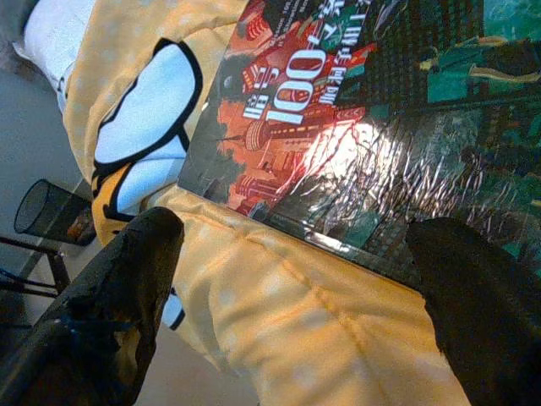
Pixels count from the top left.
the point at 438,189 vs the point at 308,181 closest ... the point at 438,189
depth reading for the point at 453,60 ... 14 centimetres
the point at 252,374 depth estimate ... 16 centimetres
